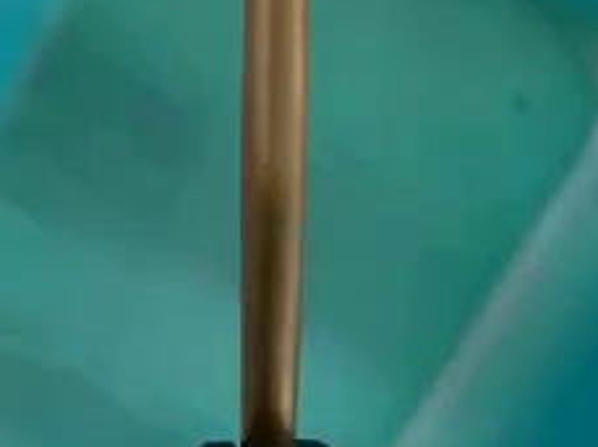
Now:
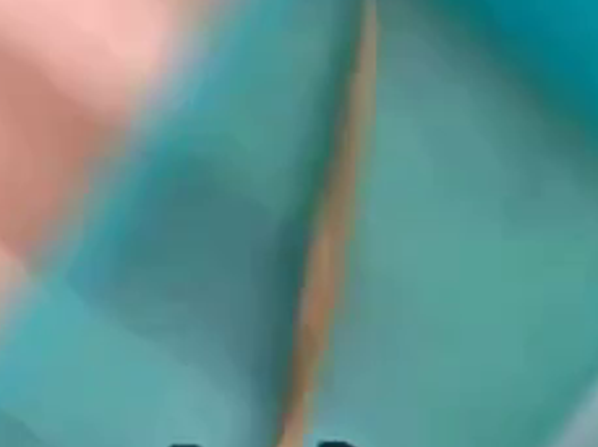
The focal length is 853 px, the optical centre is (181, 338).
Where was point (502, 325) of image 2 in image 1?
[427, 164]
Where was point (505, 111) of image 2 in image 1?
out of view
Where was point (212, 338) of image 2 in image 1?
[123, 214]
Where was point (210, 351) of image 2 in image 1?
[122, 228]
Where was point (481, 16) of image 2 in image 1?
out of view
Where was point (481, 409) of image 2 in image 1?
[415, 254]
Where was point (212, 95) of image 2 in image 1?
out of view
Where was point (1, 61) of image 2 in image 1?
out of view
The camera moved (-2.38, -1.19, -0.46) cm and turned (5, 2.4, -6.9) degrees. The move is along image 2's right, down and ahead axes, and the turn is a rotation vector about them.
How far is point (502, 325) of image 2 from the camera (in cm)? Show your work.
Match in image 1: (427, 164)
Lens distortion: small
Without the rotation = (427, 164) rotated by (-5, -2.4, 6.9) degrees = (400, 270)
Disparity in x = 400 − 502 = -102 px
Pixels from centre = 400 − 181 = 219 px
Depth = (focal length × move right − pixels from centre × move ahead) ÷ disparity = (853 × (-2.38) − 219 × (-0.46)) ÷ (-102) = (-2030.14 − (-100.74)) ÷ (-102) = -1929.4 ÷ (-102) = 18.9 cm
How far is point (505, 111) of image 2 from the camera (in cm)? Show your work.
Match in image 1: out of view, so can't triangulate
Depth by eye ≈ 18.0 cm
